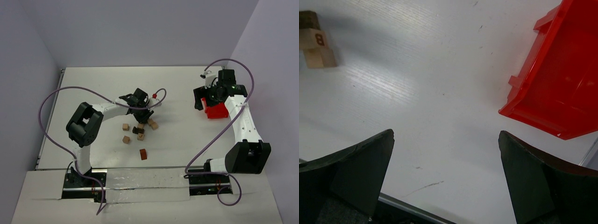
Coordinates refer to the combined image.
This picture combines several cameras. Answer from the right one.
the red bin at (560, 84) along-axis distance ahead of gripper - 14.7 centimeters.
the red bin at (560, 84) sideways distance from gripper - Right by 18.4 centimeters.
